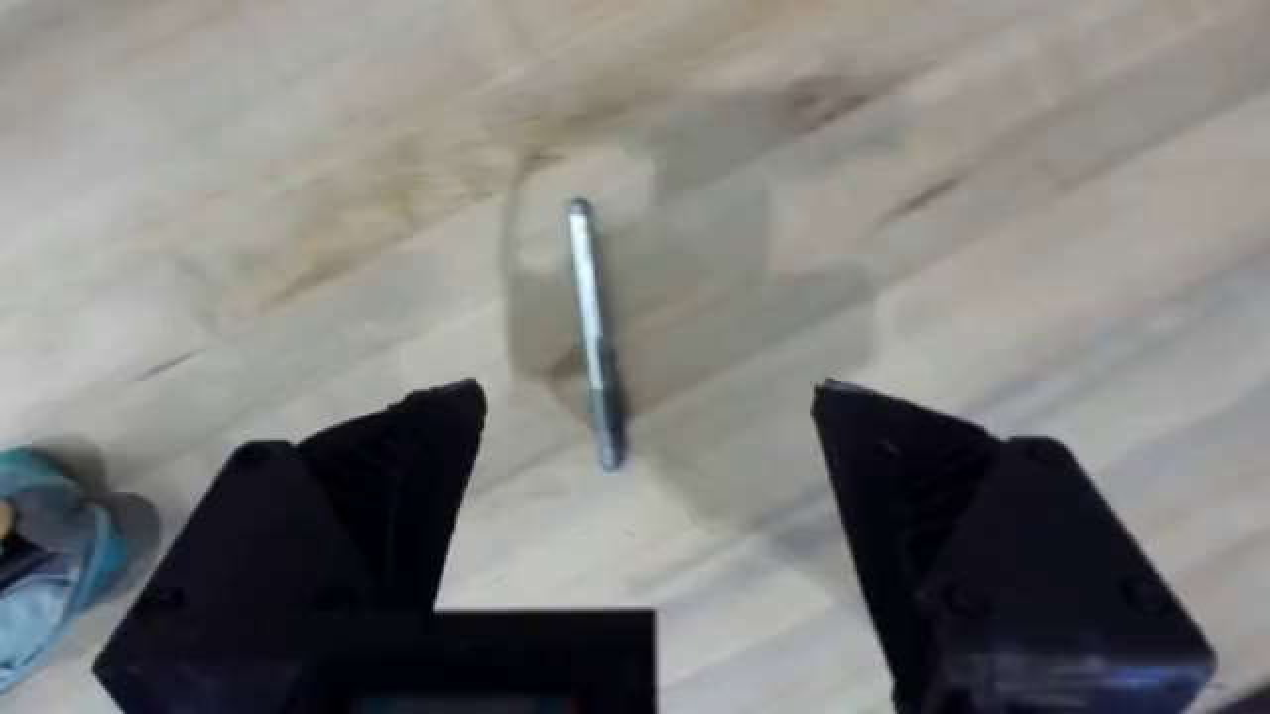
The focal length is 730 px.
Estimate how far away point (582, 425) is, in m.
0.390
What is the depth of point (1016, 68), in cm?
37.9
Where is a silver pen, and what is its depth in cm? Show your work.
Position in the image: (598, 348)
Edges: (581, 198), (613, 468)
Apparent size = sqrt((613 - 581)^2 + (468 - 198)^2) = 272 px
Physical size ≈ 14.2 cm
Depth = focal length * physical size / apparent size = 730 * 14.2 / 272 = 38.1 cm
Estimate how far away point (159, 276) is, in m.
0.369
